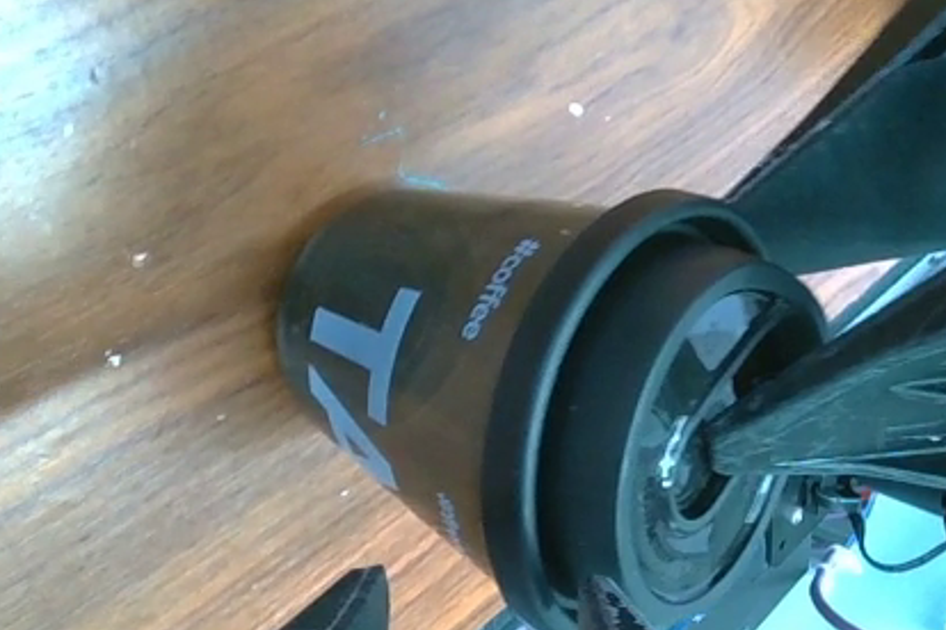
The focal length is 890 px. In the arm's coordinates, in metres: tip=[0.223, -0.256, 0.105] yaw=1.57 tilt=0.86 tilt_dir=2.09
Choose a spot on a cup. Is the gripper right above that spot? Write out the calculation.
Cup: at (423, 352)
Spot straight below the gripper: (197, 413)
Gap right in the picture ≈ 0.016 m
Gap up in the picture ≈ 0.028 m
Picture right, in the arm's axes = (cos(yaw), sin(yaw)) = (cos(1.57), sin(1.57)) = (0.001, 1.000)
Picture up, in the arm's axes = (-sin(yaw), cos(yaw)) = (-1.000, 0.001)
Move = gap right · picture right + gap up · picture up = 0.016 · (0.001, 1.000) + 0.028 · (-1.000, 0.001) = (-0.028, 0.016) m
Target = tip + move = (0.223, -0.256) + (-0.028, 0.016) = (0.195, -0.240) m
Length of the move = √((-0.028)² + 0.016²) = 0.032 m
Lined up (within 0.02 m)? 0.032 ≥ 0.02, so no
